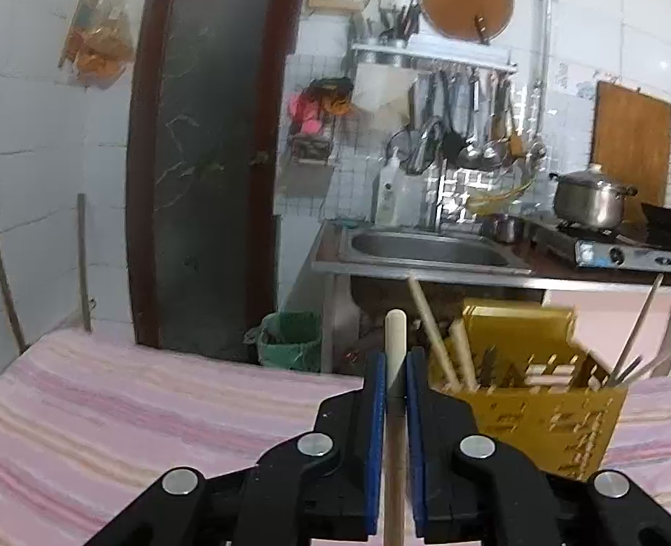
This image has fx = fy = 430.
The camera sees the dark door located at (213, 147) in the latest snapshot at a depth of 1.56 m.
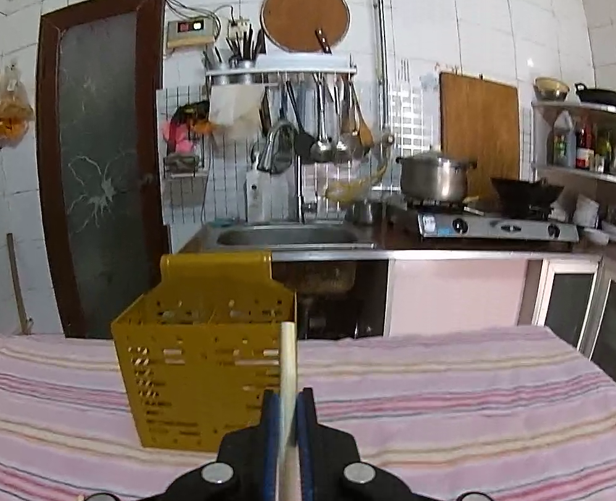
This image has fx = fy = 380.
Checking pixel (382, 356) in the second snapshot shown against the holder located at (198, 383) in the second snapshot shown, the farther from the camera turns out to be pixel (382, 356) in the second snapshot shown.
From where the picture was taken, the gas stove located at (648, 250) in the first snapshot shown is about 1.09 m away.
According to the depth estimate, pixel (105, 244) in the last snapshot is 1.59 m from the camera.
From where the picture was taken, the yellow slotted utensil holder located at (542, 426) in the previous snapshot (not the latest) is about 0.28 m away.
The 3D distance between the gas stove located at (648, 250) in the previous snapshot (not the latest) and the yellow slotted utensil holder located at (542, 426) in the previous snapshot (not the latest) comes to 1.16 m.
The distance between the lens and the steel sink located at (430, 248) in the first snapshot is 1.30 m.
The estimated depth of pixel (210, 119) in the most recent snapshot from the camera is 1.34 m.
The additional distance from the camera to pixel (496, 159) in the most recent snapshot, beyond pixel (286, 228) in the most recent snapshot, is 0.21 m.
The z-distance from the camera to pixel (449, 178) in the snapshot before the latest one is 1.47 m.
